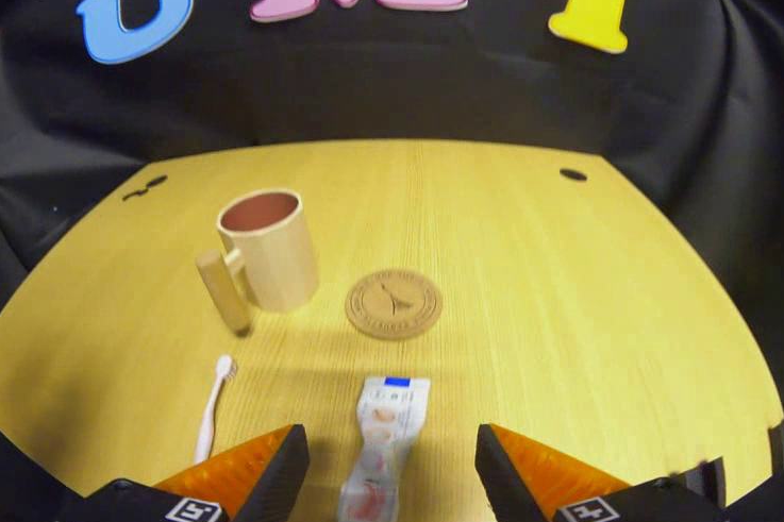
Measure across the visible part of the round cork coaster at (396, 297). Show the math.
True size ≈ 9.0 cm
Opposite edges: (346, 304), (440, 304)
Size in pixels = 440 - 346 = 94 px
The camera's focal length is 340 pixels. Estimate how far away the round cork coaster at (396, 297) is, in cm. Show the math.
Distance = focal length · true size / size in pixels = 340 · 9.0 / 94 = 32.6 cm
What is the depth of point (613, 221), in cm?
40.8
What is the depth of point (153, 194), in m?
0.569
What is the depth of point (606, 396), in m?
0.227
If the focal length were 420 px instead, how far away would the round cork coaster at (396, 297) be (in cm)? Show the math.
Distance = focal length · true size / size in pixels = 420 · 9.0 / 94 = 40.2 cm
